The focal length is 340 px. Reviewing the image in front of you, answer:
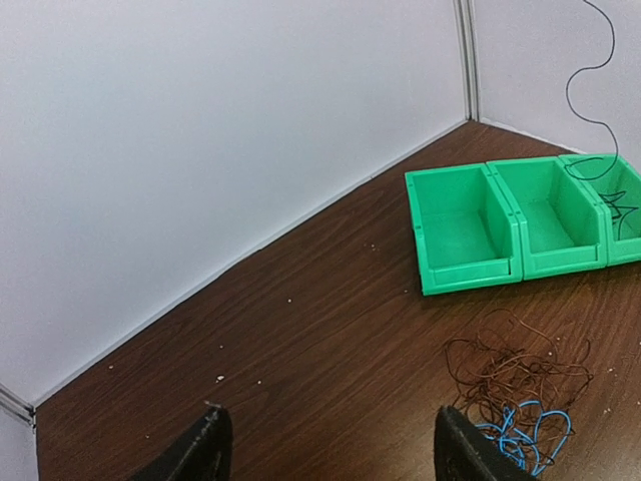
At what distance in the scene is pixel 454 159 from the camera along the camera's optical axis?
0.618m

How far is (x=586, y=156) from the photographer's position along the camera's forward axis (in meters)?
0.393

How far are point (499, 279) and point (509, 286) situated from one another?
40mm

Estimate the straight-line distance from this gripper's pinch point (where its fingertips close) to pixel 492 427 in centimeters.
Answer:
25.5

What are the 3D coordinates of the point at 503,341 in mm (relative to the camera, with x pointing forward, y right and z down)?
(324, 189, 98)

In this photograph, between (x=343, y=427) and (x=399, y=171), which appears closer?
(x=343, y=427)

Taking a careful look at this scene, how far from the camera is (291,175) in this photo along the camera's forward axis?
0.561 m

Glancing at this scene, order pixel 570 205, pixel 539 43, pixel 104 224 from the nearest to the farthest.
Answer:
pixel 570 205 → pixel 104 224 → pixel 539 43

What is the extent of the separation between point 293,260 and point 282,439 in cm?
27.1

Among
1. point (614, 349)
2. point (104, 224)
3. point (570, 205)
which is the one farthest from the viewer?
point (104, 224)

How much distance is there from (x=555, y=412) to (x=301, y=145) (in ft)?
1.701

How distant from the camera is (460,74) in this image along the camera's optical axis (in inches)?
27.19

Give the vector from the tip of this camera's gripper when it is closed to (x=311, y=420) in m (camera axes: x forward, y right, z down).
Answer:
(0.225, -0.019, 0.122)

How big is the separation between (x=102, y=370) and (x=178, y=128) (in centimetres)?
39.0

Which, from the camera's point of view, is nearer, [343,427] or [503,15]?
[343,427]

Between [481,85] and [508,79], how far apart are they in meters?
0.082

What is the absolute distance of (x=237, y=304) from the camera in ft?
1.540

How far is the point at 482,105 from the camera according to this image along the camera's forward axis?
736 millimetres

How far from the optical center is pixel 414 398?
1.014 feet

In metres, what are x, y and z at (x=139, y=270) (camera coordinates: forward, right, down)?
(0.470, -0.296, 0.030)

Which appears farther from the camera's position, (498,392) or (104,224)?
(104,224)

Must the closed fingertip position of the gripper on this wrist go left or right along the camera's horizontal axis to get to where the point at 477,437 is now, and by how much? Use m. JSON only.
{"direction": "right", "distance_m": 0.036}

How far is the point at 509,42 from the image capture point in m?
0.571

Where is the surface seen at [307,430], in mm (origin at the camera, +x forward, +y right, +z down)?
(310, -21, 183)

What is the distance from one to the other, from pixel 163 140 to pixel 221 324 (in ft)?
0.887

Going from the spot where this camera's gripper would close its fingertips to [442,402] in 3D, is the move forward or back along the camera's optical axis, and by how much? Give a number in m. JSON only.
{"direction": "forward", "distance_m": 0.204}

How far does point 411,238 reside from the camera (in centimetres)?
48.1
